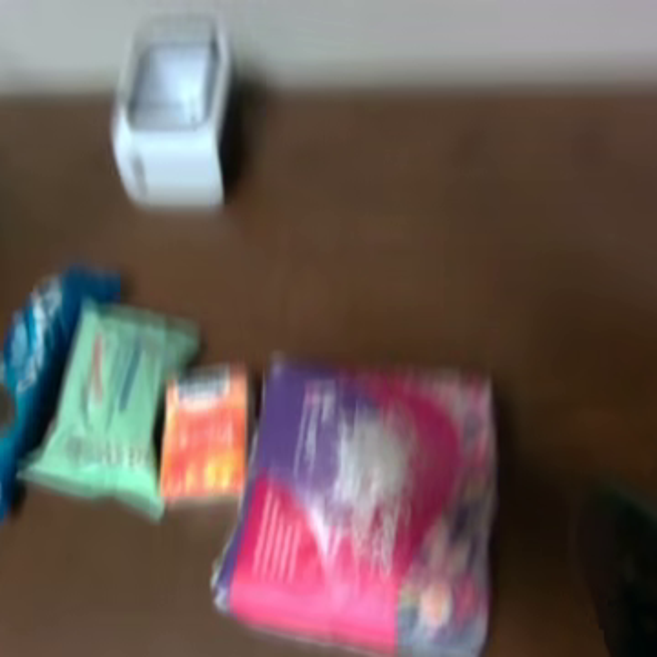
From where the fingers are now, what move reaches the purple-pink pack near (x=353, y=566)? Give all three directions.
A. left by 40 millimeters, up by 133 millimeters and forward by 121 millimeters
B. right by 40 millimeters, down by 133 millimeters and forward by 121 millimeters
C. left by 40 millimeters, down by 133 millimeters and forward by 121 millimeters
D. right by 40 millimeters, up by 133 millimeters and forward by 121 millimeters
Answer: B
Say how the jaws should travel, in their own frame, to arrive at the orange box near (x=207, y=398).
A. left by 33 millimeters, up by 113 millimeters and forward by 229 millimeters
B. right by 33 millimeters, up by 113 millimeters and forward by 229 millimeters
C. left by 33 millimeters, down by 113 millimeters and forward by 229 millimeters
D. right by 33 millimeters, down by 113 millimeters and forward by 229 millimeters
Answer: C
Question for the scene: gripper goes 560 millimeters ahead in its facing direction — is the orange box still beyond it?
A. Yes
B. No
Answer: B
